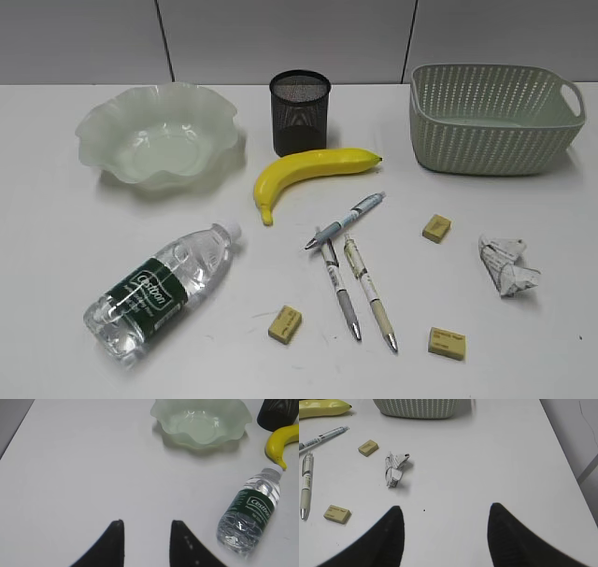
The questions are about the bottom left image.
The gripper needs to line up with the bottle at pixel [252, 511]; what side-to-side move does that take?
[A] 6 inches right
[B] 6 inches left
A
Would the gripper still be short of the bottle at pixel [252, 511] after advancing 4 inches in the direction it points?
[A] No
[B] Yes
B
